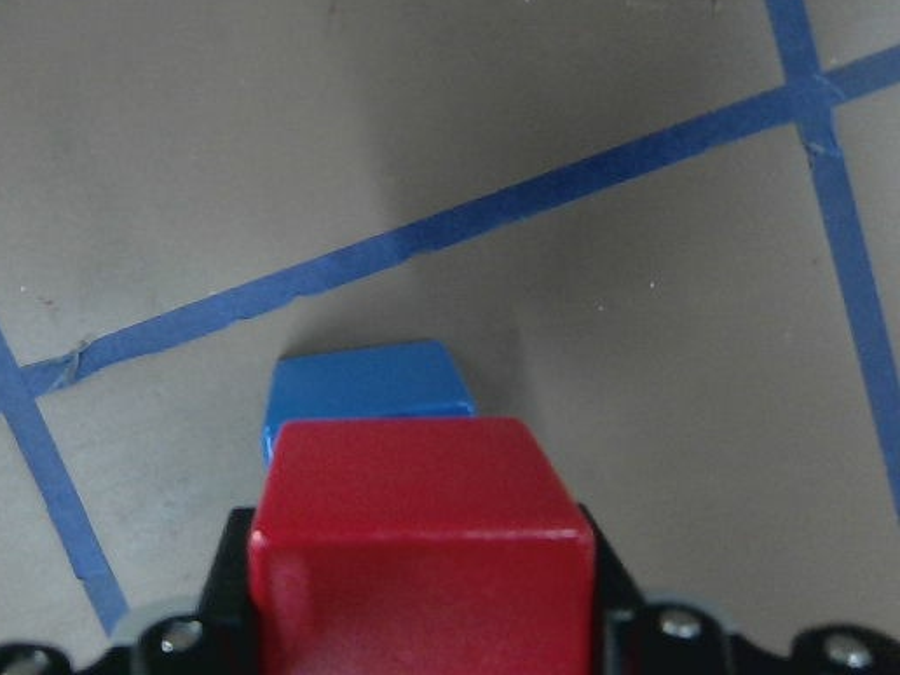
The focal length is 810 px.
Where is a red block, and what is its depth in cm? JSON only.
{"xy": [421, 545], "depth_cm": 11.7}
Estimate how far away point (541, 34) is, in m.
0.217
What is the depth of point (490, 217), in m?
0.226
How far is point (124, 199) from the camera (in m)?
0.223
